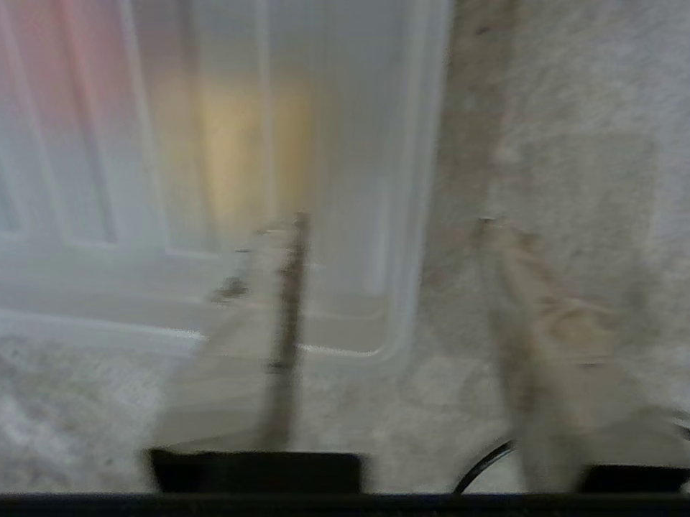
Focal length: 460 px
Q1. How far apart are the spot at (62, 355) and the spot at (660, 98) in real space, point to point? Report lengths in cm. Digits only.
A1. 34.4

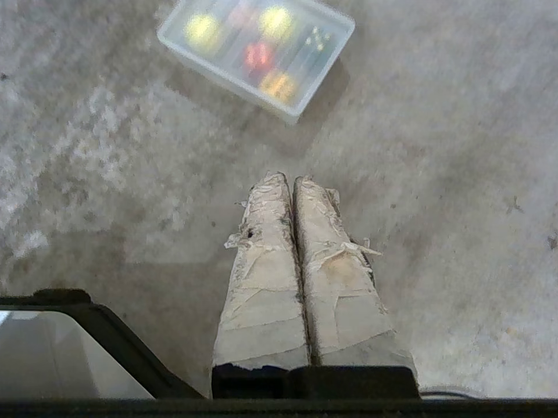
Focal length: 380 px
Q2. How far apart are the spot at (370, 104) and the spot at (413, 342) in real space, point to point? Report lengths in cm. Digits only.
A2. 39.5

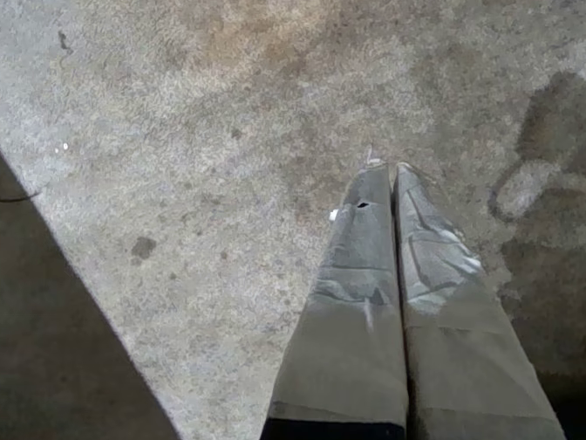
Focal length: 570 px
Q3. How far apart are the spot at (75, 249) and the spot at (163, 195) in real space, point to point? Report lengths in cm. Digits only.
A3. 9.9

